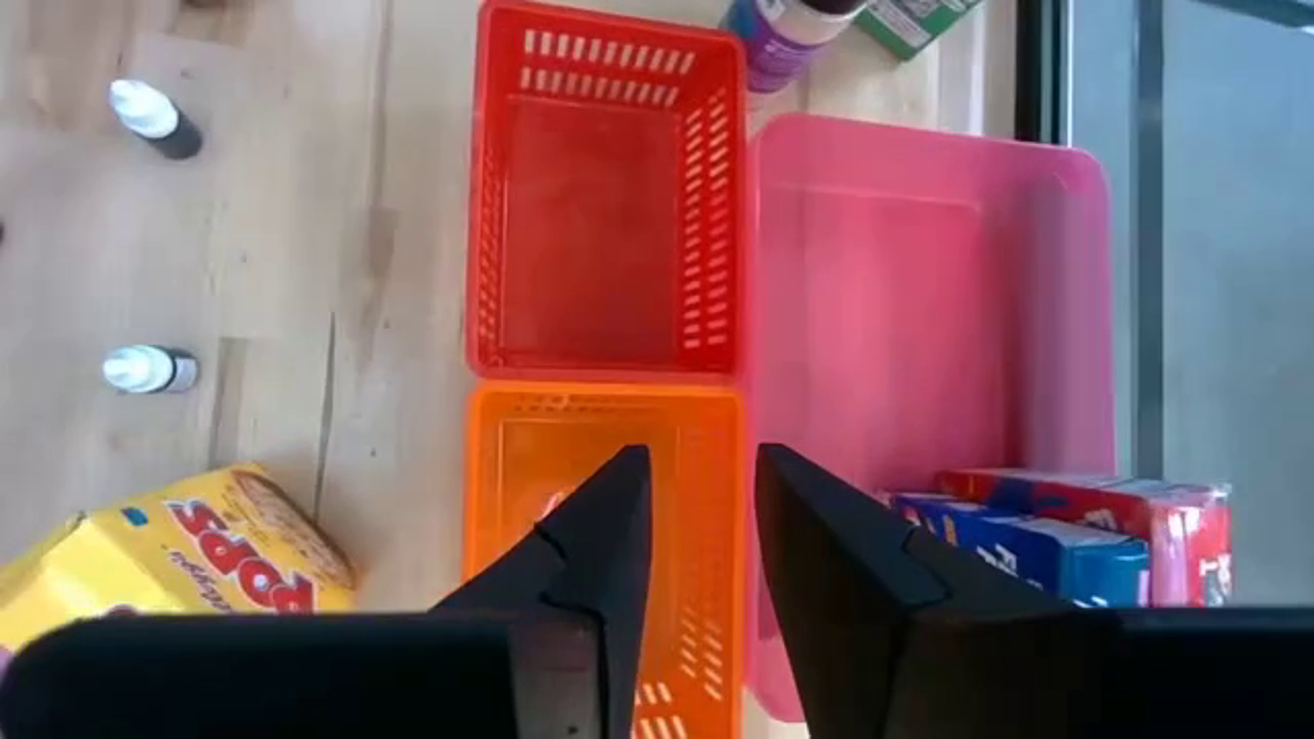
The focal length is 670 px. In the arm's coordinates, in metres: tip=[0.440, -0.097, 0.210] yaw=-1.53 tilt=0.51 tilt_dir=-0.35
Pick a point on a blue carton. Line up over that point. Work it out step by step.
Blue carton: pixel (1021, 545)
Where the gripper would land: (582, 456)
Error right in the image ≈ 0.158 m
Error up in the image ≈ -0.032 m
Image right, in the arm's axes = (cos(yaw), sin(yaw)) = (cos(-1.53), sin(-1.53)) = (0.041, -0.999)
Image up, in the arm's axes = (-sin(yaw), cos(yaw)) = (0.999, 0.041)
Move = error right * image right + error up * image up = 0.158 * (0.041, -0.999) + (-0.032) * (0.999, 0.041) = (-0.025, -0.159) m
New position = tip + move = (0.440, -0.097) + (-0.025, -0.159) = (0.415, -0.256) m
Length of the move = sqrt((-0.025)^2 + (-0.159)^2) = 0.161 m
Lined up before moving (within 0.02 m)? 0.161 >= 0.02, so no
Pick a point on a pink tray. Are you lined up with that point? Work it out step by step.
Pink tray: pixel (926, 370)
Where the gripper would land: (582, 456)
Error right in the image ≈ 0.189 m
Error up in the image ≈ 0.046 m
Image right, in the arm's axes = (cos(yaw), sin(yaw)) = (cos(-1.53), sin(-1.53)) = (0.041, -0.999)
Image up, in the arm's axes = (-sin(yaw), cos(yaw)) = (0.999, 0.041)
Move = error right * image right + error up * image up = 0.189 * (0.041, -0.999) + 0.046 * (0.999, 0.041) = (0.054, -0.187) m
New position = tip + move = (0.440, -0.097) + (0.054, -0.187) = (0.494, -0.284) m
Length of the move = sqrt(0.054^2 + (-0.187)^2) = 0.195 m
Lined up (within 0.02 m)? 0.195 >= 0.02, so no
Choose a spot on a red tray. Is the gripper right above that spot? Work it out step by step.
Red tray: pixel (606, 189)
Where the gripper would land: (582, 456)
Error right in the image ≈ 0.009 m
Error up in the image ≈ 0.130 m
Image right, in the arm's axes = (cos(yaw), sin(yaw)) = (cos(-1.53), sin(-1.53)) = (0.041, -0.999)
Image up, in the arm's axes = (-sin(yaw), cos(yaw)) = (0.999, 0.041)
Move = error right * image right + error up * image up = 0.009 * (0.041, -0.999) + 0.130 * (0.999, 0.041) = (0.130, -0.004) m
New position = tip + move = (0.440, -0.097) + (0.130, -0.004) = (0.570, -0.101) m
Length of the move = sqrt(0.130^2 + (-0.004)^2) = 0.130 m
Lined up (within 0.02 m)? 0.130 >= 0.02, so no
